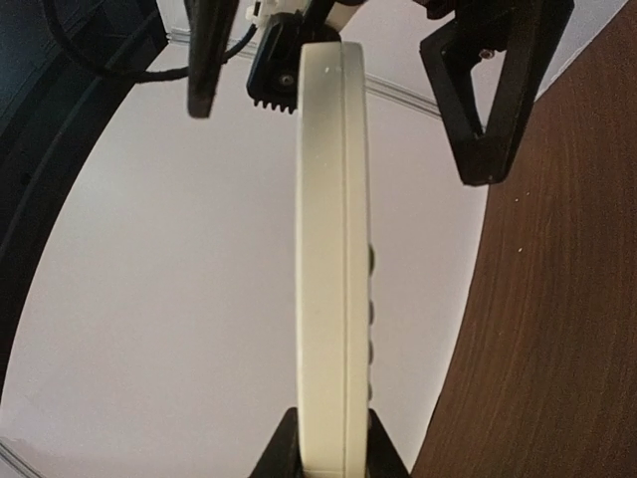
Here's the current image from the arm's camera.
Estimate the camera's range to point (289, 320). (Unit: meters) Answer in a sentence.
The camera sees point (289, 320) at a depth of 0.628 meters.

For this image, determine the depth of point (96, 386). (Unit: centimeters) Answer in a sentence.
The camera sees point (96, 386) at a depth of 55.7 centimeters.

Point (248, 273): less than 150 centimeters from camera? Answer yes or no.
Yes.

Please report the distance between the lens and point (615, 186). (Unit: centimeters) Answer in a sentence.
In this image, the depth of point (615, 186) is roughly 29.0 centimeters.

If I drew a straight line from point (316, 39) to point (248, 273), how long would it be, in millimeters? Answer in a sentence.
As the crow flies, point (316, 39) to point (248, 273) is 554 millimeters.

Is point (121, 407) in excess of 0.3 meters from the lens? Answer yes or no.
Yes.

